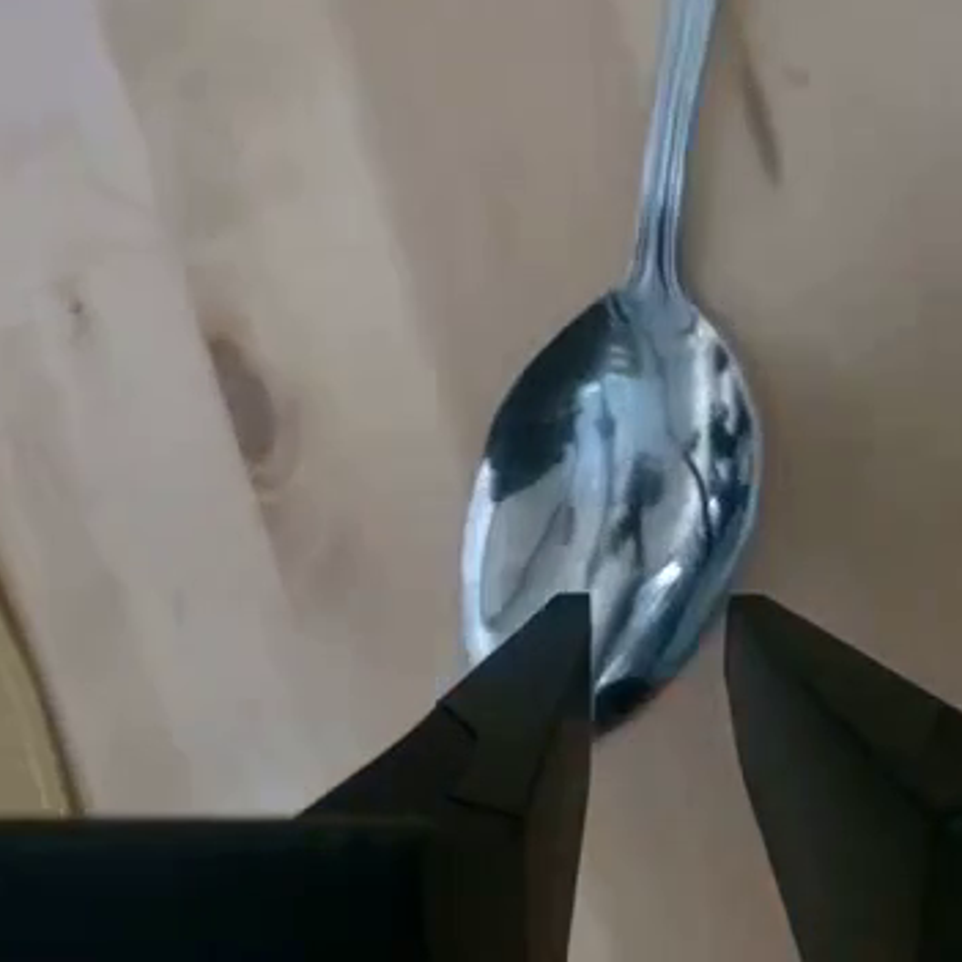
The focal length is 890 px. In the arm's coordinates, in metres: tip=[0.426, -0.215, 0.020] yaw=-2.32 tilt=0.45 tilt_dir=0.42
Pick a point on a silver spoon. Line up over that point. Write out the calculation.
Silver spoon: at (623, 527)
Where the gripper would land: (680, 608)
Gap right in the picture ~ -0.008 m
Gap up in the picture ~ 0.010 m
Picture right, in the arm's axes = (cos(yaw), sin(yaw)) = (cos(-2.32), sin(-2.32)) = (-0.681, -0.732)
Picture up, in the arm's axes = (-sin(yaw), cos(yaw)) = (0.732, -0.681)
Move = gap right * picture right + gap up * picture up = -0.008 * (-0.681, -0.732) + 0.010 * (0.732, -0.681) = (0.013, -0.001) m
Goal = tip + move = (0.426, -0.215) + (0.013, -0.001) = (0.439, -0.216) m
Distance to move = sqrt(0.013**2 + (-0.001)**2) = 0.013 m
Lined up before moving (within 0.02 m)? 0.013 < 0.02, so yes
